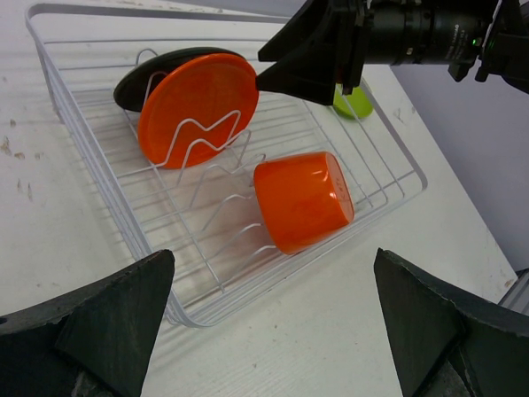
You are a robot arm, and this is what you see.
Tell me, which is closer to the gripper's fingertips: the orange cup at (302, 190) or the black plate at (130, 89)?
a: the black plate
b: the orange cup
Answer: b
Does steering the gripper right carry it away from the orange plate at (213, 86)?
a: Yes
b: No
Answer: a
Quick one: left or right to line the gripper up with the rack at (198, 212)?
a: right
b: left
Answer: b
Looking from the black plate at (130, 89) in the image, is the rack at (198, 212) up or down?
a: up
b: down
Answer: b
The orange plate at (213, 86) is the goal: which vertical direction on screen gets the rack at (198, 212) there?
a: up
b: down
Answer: a
